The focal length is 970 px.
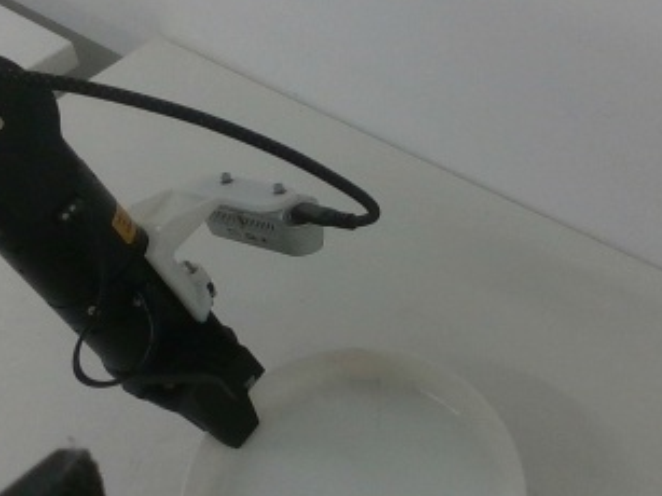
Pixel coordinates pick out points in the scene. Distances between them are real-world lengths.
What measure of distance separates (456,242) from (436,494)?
23.1 centimetres

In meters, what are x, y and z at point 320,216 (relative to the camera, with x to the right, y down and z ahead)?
(-0.006, -0.016, 0.505)

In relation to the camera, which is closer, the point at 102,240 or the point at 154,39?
the point at 102,240

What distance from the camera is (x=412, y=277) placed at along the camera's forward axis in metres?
0.725

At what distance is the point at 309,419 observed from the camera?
0.621m

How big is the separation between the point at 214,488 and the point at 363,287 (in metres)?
0.201

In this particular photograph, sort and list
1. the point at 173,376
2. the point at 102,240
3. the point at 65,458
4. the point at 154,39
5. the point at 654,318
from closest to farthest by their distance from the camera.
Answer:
the point at 65,458 → the point at 102,240 → the point at 173,376 → the point at 654,318 → the point at 154,39

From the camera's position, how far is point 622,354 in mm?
666

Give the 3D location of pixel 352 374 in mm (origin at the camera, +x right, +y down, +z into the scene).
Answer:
(14, 83, 639)

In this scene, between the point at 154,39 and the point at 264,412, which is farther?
the point at 154,39

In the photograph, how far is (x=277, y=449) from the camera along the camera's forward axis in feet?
1.983

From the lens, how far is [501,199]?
783 millimetres

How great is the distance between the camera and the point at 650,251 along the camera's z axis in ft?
2.341

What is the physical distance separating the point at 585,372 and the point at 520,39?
230mm

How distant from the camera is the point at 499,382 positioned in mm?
652

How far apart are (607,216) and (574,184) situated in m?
0.034

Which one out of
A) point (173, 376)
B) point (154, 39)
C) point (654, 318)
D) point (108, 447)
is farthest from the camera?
point (154, 39)

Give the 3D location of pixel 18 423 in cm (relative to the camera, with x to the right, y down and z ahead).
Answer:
(-20.3, 11.4, 63.2)

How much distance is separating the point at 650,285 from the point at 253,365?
354mm

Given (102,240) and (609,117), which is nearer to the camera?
(102,240)

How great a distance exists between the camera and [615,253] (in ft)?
2.409

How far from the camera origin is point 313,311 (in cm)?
70.1

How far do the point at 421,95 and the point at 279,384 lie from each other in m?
0.273
